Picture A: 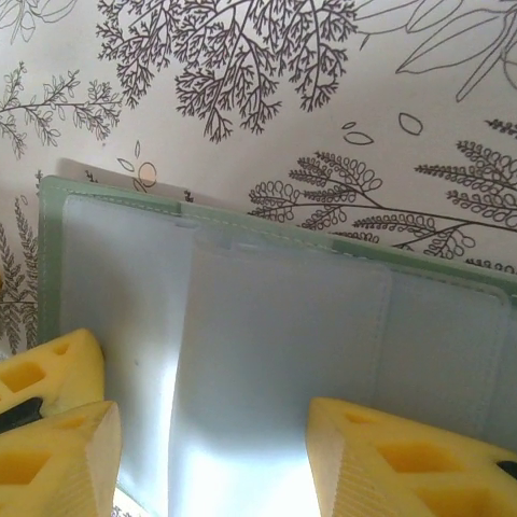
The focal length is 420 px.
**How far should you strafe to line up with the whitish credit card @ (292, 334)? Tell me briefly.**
Just about 18 millimeters right.

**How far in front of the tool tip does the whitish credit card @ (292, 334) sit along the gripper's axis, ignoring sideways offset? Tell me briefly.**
Estimated 12 millimeters.

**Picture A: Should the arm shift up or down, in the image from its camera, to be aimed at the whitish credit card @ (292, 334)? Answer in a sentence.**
That's a move up.

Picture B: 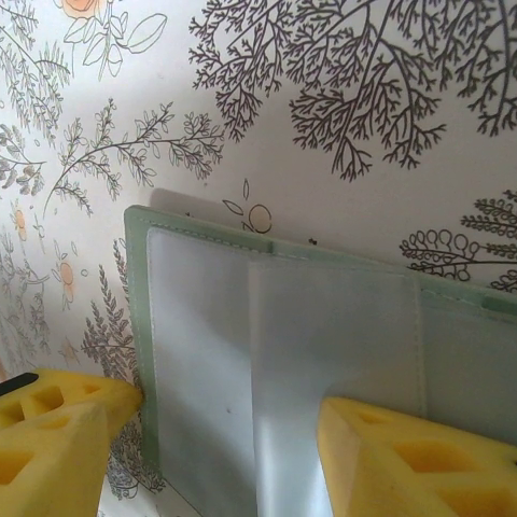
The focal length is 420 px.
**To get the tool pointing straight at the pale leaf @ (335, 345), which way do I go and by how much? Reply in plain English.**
Needs 27 millimeters right and 14 millimeters up to point at the pale leaf @ (335, 345).

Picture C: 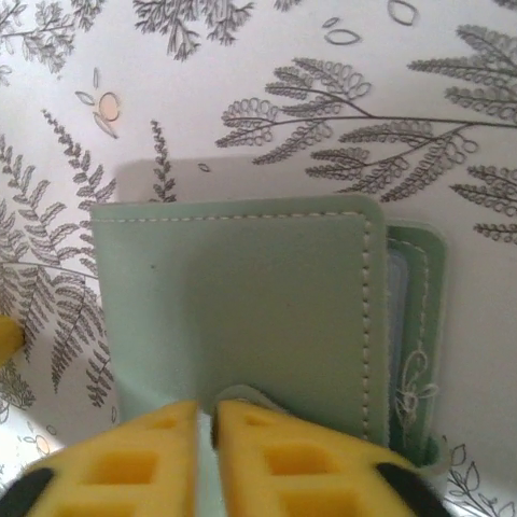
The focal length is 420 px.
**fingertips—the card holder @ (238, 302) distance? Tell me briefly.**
28 millimeters in a straight line.

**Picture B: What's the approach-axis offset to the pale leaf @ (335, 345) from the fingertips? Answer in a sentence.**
That'd be 7 millimeters.

